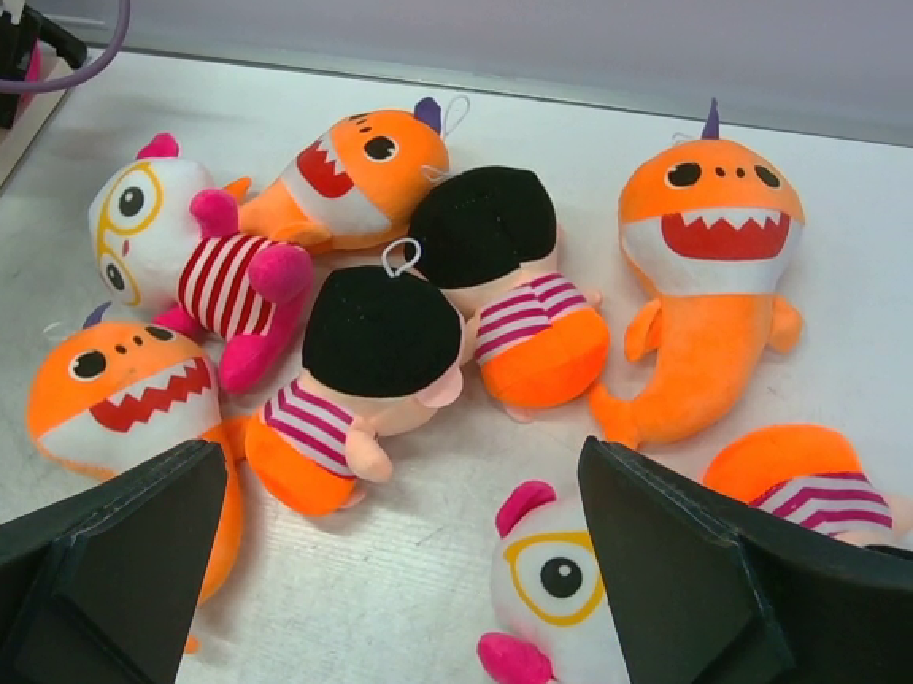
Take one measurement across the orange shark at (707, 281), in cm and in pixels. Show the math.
Physical size ≈ 19.7 cm
Endpoints: (683, 439), (729, 142)
Apparent size = √((729 - 683)² + (439 - 142)²) = 301 px
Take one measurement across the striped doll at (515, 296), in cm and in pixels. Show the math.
Physical size ≈ 17.2 cm
Endpoints: (455, 176), (567, 401)
Apparent size = √((567 - 455)² + (401 - 176)²) = 251 px
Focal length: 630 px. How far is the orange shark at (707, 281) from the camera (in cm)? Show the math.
Depth = focal length × physical size / apparent size = 630 × 19.7 / 301 = 41.2 cm
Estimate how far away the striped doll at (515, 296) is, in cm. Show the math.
Depth = focal length × physical size / apparent size = 630 × 17.2 / 251 = 43.2 cm
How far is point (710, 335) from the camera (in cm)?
39.0
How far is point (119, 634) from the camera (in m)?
0.098
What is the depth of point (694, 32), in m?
0.512
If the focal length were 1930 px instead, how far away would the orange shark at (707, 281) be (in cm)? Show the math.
Depth = focal length × physical size / apparent size = 1930 × 19.7 / 301 = 126.3 cm
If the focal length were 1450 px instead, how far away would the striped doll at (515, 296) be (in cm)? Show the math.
Depth = focal length × physical size / apparent size = 1450 × 17.2 / 251 = 99.4 cm
